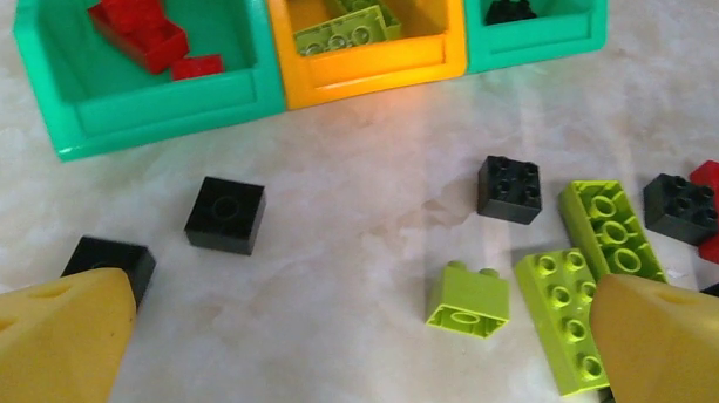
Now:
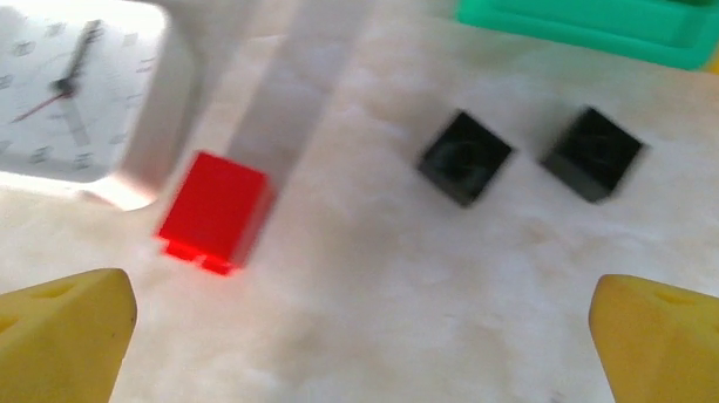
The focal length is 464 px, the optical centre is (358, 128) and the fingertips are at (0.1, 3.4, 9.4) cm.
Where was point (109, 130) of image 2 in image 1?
out of view
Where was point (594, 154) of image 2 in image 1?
[220, 214]
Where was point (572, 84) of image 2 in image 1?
[207, 164]
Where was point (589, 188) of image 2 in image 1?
[232, 244]
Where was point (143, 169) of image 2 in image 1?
out of view
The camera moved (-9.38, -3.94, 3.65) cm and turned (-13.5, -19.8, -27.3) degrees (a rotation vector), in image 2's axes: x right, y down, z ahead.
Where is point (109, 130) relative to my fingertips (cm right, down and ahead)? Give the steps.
Match in image 1: out of view, so can't triangulate
Depth by eye ≈ 18.7 cm
Right of the camera = (x − centre x) × depth / focal length = (109 − 358) × 18.7 / 464 = -10.0 cm
Down from the camera = (y − centre y) × depth / focal length = (130 − 128) × 18.7 / 464 = 0.1 cm
From the fingertips = (right, down, depth) − fingertips = (-10.0, 0.1, 18.7) − (0.1, 3.4, 9.4) = (-10.1, -3.3, 9.3) cm
Between the fingers? no
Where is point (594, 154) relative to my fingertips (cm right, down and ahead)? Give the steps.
Match in image 1: (220, 214)
Lens distortion: small
Corrected for the turn = (220, 214) rotated by (13.5, 19.8, 27.3) degrees = (382, 73)
Disparity in x = 382 − 594 = -212 px
Pixels from centre = 382 − 358 = 24 px
Depth = (focal length × move right − pixels from centre × move ahead) / disparity = (464 × (-9.38) − 24 × 3.65) / (-212) = (-4352.32 − 87.6) / (-212) = -4439.92 / (-212) = 20.9 cm
Right of the camera = (x − centre x) × depth / focal length = (594 − 358) × 20.9 / 464 = 10.6 cm
Down from the camera = (y − centre y) × depth / focal length = (154 − 128) × 20.9 / 464 = 1.2 cm
From the fingertips = (right, down, depth) − fingertips = (10.6, 1.2, 20.9) − (0.1, 3.4, 9.4) = (10.5, -2.2, 11.5) cm
Between the fingers? no
